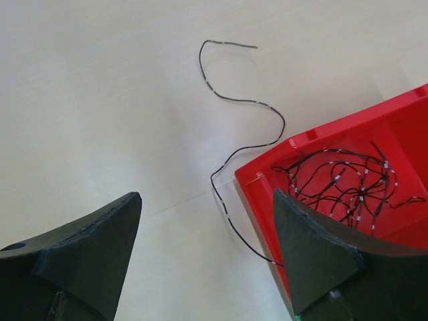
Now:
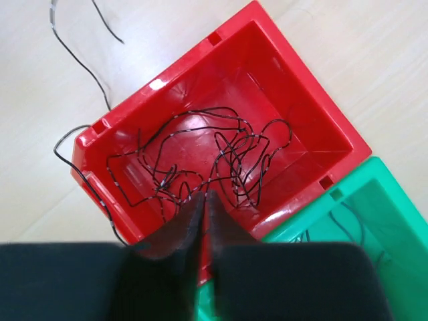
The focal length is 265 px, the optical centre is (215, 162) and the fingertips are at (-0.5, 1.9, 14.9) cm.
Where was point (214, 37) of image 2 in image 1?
[420, 91]
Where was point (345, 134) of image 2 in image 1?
out of view
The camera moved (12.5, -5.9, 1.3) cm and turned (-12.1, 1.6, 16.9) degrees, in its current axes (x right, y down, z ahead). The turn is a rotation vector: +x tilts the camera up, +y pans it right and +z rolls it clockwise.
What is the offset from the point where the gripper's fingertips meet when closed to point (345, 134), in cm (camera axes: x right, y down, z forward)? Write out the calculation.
Match in image 1: out of view, so can't triangulate
Depth ≈ 15.5 cm
Right of the camera = (x - centre x) × depth / focal length = (345 - 215) × 15.5 / 265 = 7.6 cm
Down from the camera = (y - centre y) × depth / focal length = (134 - 162) × 15.5 / 265 = -1.6 cm
From the fingertips = (right, down, depth) - fingertips = (7.6, -1.6, 15.5) - (-0.5, 1.9, 14.9) = (8.1, -3.5, 0.6) cm
Would the fingertips close on that exact spot? no
